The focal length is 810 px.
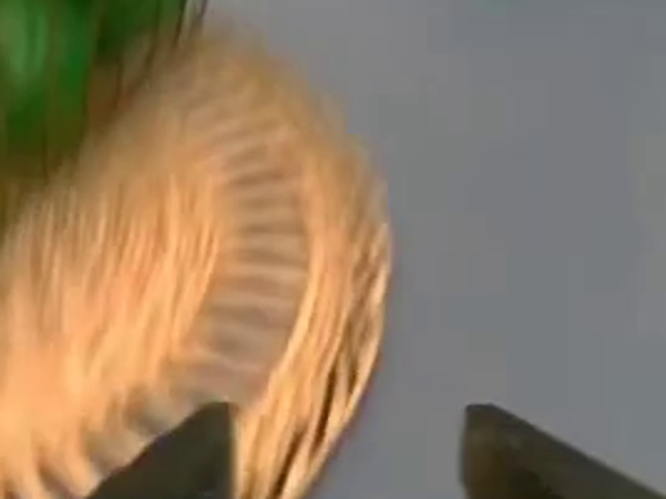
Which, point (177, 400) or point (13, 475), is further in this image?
point (177, 400)

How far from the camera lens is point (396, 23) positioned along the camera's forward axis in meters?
0.428

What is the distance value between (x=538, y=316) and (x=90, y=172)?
0.182 meters

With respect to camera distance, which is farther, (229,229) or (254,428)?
(229,229)

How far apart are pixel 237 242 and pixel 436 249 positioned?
0.251 ft

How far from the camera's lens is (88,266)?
0.934ft

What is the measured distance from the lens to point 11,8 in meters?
0.274

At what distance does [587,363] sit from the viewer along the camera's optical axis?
0.928 ft

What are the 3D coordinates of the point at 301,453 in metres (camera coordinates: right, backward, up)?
(-0.010, -0.241, -0.062)

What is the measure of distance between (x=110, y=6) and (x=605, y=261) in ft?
0.710

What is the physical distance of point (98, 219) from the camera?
30.2 cm

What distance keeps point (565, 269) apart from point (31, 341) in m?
0.197

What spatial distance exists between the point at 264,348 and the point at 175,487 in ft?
0.634

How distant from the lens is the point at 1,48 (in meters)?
0.272

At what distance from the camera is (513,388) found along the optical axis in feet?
0.893

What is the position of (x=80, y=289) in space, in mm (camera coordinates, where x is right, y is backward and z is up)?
(-89, -276, -14)

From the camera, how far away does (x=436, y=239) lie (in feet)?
1.046

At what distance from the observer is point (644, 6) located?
0.465 m

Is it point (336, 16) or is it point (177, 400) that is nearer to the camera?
point (177, 400)

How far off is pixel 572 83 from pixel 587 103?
0.053 feet

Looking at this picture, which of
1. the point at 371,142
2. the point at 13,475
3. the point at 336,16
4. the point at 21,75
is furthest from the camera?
the point at 336,16

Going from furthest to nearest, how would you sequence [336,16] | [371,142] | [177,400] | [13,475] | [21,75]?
[336,16] > [371,142] > [21,75] > [177,400] > [13,475]

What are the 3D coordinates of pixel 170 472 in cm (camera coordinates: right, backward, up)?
(-1.7, -8.1, -2.3)
